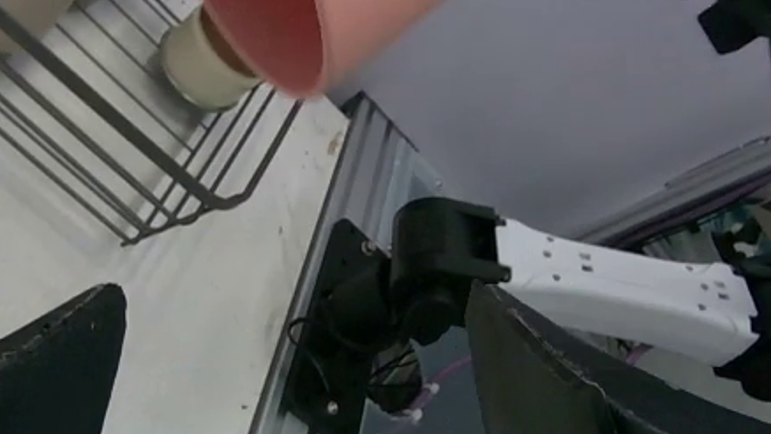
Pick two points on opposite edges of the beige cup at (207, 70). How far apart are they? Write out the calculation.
True size ≈ 7.0 cm
Endpoints: (173, 27), (233, 103)
Size in pixels = √((233 − 173)² + (103 − 27)²) = 97 px
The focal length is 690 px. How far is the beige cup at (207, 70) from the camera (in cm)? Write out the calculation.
Distance = focal length × true size / size in pixels = 690 × 7.0 / 97 = 49.8 cm
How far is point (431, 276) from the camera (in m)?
0.448
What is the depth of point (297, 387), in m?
0.492
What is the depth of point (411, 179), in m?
0.771
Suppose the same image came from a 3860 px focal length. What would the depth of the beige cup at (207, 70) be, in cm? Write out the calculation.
Distance = focal length × true size / size in pixels = 3860 × 7.0 / 97 = 278.6 cm
